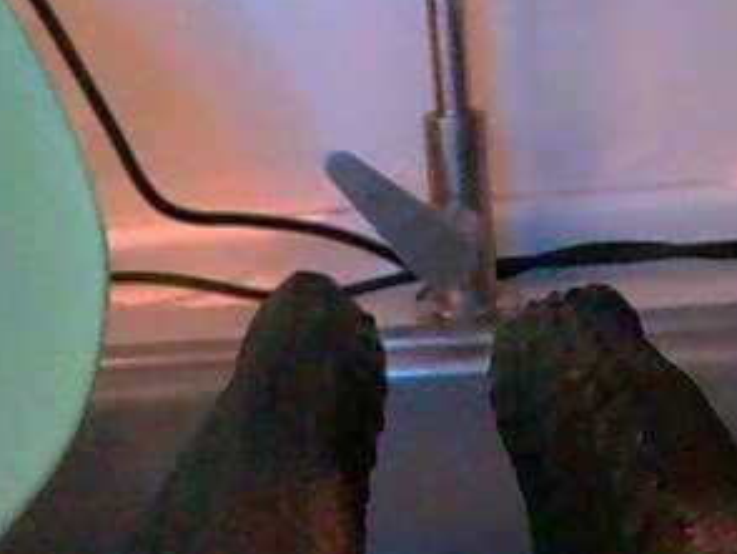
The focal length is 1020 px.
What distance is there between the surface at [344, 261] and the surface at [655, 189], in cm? My estimate is 15.2 centimeters.
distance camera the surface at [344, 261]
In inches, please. 18.5 inches or so.
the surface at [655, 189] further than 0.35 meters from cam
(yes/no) Yes.
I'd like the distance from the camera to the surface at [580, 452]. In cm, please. 7.8 centimeters or so.
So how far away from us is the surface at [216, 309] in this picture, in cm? 46.1 centimeters or so.
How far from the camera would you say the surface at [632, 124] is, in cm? The surface at [632, 124] sits about 46.5 centimeters away.
